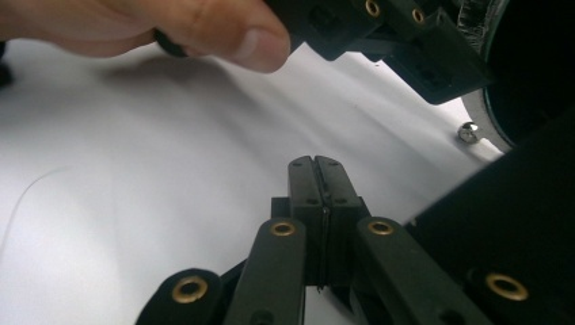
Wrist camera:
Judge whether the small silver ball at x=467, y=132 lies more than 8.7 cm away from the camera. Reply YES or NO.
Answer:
YES
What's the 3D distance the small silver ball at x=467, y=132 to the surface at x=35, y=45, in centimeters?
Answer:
Roughly 24.5 cm.
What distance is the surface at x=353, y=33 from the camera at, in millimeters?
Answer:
I'd estimate 88 mm.
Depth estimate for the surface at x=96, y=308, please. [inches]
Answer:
I'd say 3.9 in.
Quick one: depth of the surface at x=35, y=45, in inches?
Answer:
Approximately 6.6 in.
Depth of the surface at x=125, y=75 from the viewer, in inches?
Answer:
Looks like 6.4 in.
